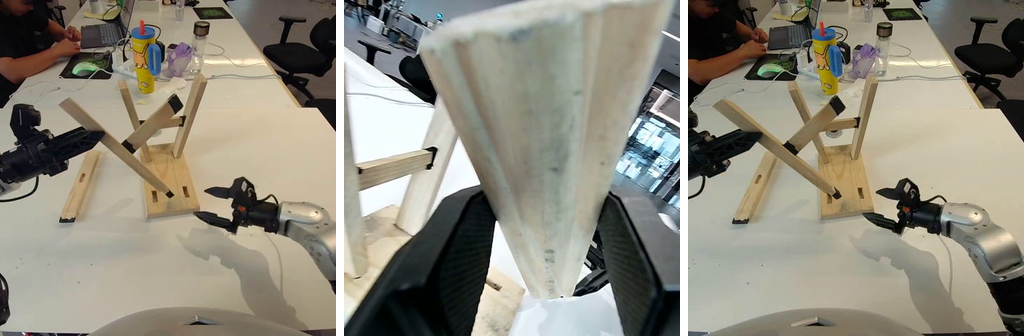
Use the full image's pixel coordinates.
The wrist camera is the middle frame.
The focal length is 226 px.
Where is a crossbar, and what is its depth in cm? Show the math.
Pixel: (393, 168)
Edges: (395, 155), (400, 177)
Span in pixels = √((400 − 395)² + (177 − 155)²) = 23 px
True span ≈ 2.4 cm
Distance = focal length × true span ÷ span in pixels = 226 × 2.4 ÷ 23 = 23.6 cm
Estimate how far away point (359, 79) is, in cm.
74.5
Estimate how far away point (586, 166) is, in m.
0.066
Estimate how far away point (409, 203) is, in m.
0.289
